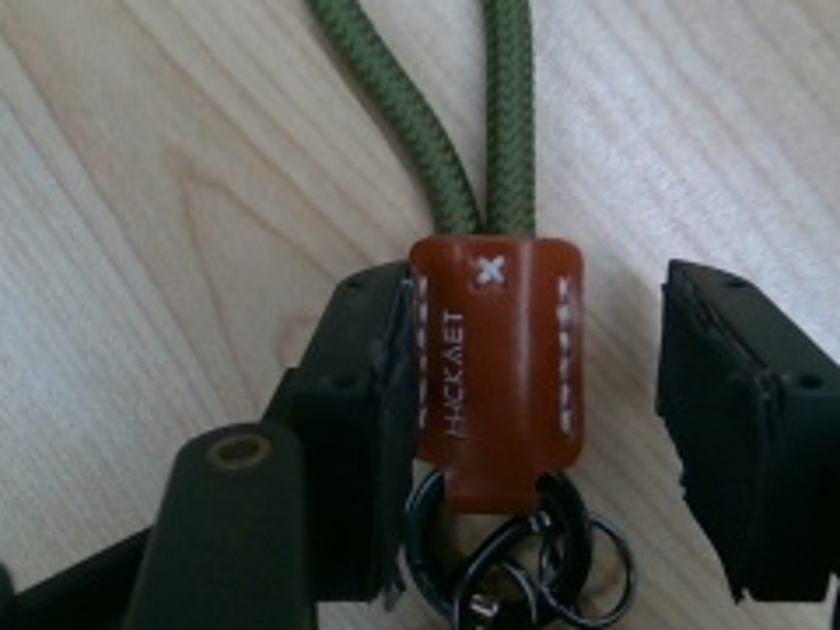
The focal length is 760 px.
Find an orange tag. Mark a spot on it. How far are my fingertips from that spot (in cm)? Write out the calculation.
Where the fingertips would meet: pixel (535, 323), depth ~ 11.2 cm
Orange tag: pixel (498, 285), depth ~ 10.6 cm
Forward = object depth - fingertip depth = 10.6 - 11.2 = -0.6 cm
Right of the fingertips ~ -0.6 cm
Down from the fingertips ~ -0.6 cm
Straight-line distance = sqrt(forward**2 + right**2 + down**2) = sqrt((-0.6)**2 + (-0.6)**2 + (-0.6)**2) = 1.0 cm
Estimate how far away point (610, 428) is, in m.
0.118
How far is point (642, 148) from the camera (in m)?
0.118
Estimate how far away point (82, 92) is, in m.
0.120
